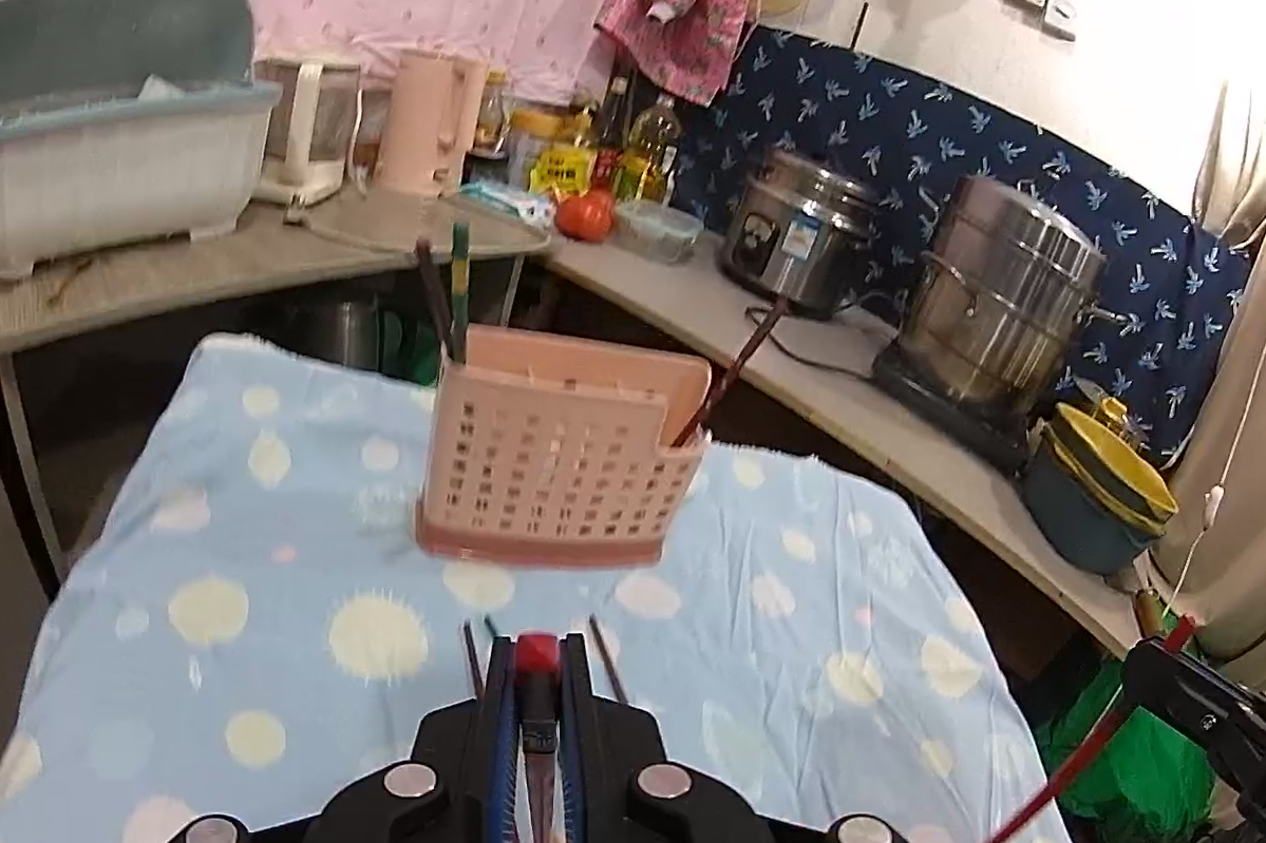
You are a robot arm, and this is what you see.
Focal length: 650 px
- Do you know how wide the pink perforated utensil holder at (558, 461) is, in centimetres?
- 18.1 centimetres.
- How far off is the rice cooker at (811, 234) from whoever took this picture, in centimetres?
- 94.9 centimetres.
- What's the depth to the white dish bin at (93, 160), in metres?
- 0.476 metres.
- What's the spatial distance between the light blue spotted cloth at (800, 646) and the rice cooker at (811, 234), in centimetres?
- 77.6 centimetres.
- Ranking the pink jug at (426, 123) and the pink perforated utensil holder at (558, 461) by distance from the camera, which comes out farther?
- The pink jug.
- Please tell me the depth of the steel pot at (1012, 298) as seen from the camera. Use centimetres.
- 67.9 centimetres.
